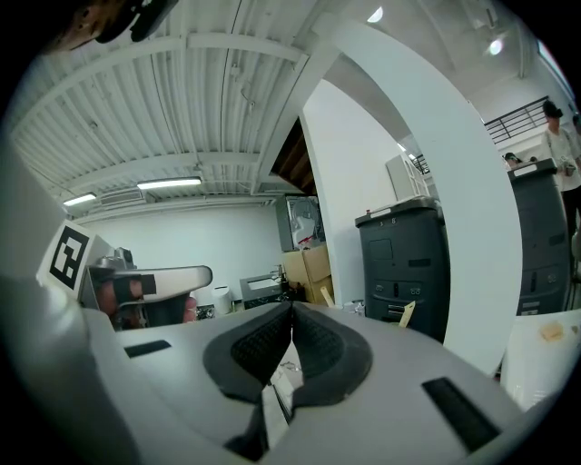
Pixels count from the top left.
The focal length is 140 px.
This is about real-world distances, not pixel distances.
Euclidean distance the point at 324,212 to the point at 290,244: 0.94 m
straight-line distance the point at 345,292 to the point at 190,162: 2.67 m
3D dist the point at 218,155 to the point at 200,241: 2.07 m
